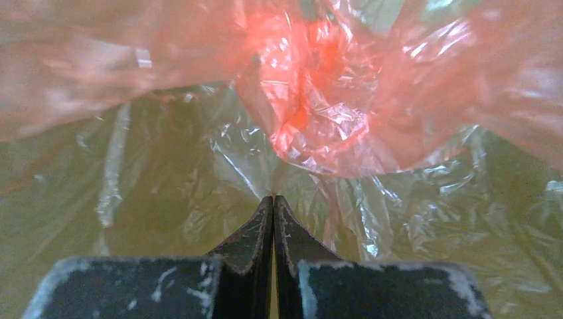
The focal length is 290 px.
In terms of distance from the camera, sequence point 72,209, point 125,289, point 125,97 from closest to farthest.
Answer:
point 125,289 → point 72,209 → point 125,97

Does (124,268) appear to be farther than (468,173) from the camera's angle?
No

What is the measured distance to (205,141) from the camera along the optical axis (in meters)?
0.206

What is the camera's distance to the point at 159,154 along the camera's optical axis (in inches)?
7.85

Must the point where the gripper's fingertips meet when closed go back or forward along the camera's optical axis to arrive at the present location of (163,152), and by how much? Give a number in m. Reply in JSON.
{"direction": "forward", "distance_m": 0.052}

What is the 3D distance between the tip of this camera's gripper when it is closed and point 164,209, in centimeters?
8.7

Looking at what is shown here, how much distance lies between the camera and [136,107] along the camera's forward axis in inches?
7.96

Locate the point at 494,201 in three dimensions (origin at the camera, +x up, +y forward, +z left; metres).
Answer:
(-0.026, 0.186, -0.139)

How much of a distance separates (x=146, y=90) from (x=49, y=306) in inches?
7.92

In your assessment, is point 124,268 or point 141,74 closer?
point 124,268

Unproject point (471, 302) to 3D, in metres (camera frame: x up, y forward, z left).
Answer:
(-0.015, 0.031, -0.021)

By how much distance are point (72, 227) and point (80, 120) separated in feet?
0.238

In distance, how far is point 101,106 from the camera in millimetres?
199

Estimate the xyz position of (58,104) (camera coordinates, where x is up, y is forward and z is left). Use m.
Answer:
(0.039, 0.193, 0.152)

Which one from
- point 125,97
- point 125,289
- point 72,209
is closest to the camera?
point 125,289

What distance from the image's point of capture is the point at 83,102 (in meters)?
0.198

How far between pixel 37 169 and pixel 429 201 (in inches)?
10.12

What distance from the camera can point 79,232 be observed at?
0.175 m

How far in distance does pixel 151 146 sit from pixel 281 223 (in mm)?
135

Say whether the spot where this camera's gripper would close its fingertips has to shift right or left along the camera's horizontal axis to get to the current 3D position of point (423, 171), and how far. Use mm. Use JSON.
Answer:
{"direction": "right", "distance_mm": 100}

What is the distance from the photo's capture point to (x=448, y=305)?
0.030m

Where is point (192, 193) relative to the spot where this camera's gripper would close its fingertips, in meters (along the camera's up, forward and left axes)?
(-0.002, 0.051, 0.058)

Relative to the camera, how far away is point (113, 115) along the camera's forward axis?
7.83 inches

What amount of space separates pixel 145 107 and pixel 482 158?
23.5 cm

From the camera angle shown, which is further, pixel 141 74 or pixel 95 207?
pixel 141 74

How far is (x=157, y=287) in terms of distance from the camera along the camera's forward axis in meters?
0.031

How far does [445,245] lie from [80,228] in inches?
9.03
